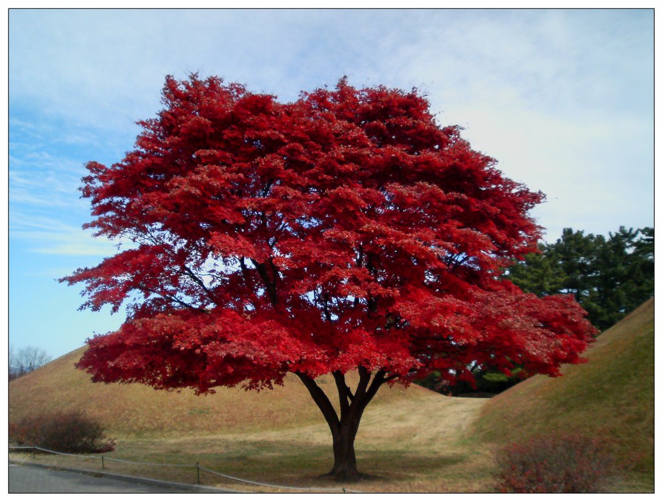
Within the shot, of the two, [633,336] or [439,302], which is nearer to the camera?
[439,302]

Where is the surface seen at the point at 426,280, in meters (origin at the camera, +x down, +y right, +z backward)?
(0.84, 2.74, -13.31)

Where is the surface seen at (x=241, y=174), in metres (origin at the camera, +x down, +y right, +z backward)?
(-1.95, -2.29, -11.79)

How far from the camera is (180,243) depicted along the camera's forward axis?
13.0 metres

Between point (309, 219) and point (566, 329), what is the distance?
766 centimetres

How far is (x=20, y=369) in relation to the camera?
2243 inches

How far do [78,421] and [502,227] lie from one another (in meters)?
20.1

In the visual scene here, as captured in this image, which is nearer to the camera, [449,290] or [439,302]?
[439,302]

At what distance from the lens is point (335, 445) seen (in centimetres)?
1496

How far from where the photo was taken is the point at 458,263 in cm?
1380

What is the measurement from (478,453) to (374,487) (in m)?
9.86

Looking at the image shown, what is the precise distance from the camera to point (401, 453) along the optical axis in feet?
72.1

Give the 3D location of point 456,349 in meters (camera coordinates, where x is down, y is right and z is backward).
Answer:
(2.90, 3.67, -13.57)

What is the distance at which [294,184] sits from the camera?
1225cm

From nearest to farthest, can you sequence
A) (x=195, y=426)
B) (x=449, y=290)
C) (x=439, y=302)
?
(x=439, y=302), (x=449, y=290), (x=195, y=426)

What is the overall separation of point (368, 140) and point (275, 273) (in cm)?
461

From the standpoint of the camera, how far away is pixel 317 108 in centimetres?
1459

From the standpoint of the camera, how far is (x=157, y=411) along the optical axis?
32.2 meters

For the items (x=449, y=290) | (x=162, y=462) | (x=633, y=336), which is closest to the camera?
(x=449, y=290)

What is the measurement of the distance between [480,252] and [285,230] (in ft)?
17.5

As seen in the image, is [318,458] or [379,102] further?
[318,458]

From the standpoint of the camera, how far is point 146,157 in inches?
517

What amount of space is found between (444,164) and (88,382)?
35.3 meters
